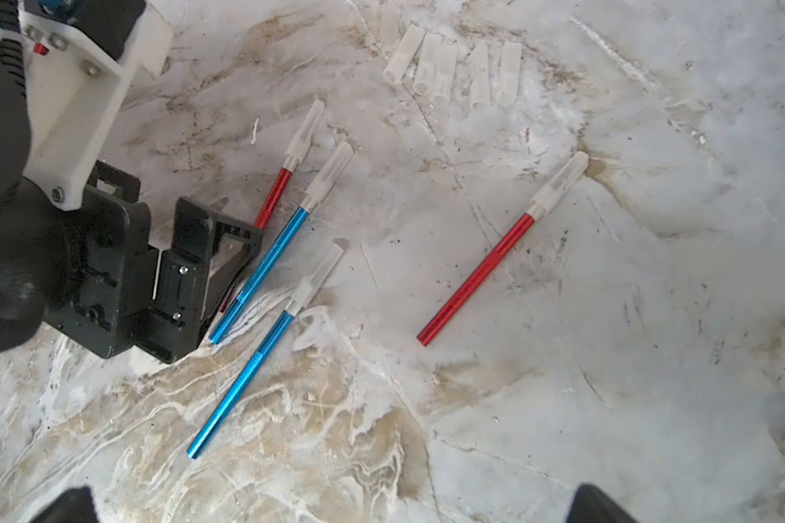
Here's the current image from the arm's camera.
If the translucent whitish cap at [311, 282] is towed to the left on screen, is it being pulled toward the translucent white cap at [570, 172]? No.
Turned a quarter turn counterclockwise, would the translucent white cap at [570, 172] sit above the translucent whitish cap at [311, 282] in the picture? Yes.
